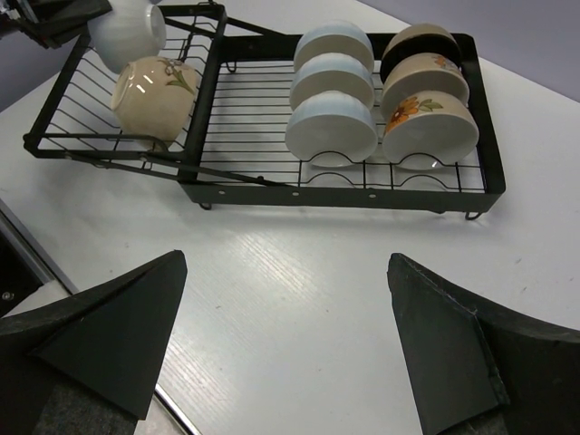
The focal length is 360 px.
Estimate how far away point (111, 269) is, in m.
0.487
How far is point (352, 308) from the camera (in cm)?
43.9
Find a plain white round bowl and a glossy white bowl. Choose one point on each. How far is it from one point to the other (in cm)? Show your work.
Plain white round bowl: at (333, 72), depth ≈ 44.8 cm
Glossy white bowl: at (431, 122), depth ≈ 41.6 cm
Gap in the image plane ≈ 13.4 cm
Depth gap = 44.8 − 41.6 = 3.2 cm
Straight-line distance = √(gap in the image plane² + depth gap²) = √(13.4² + 3.2²) = 13.8 cm
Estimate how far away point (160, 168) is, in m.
0.547
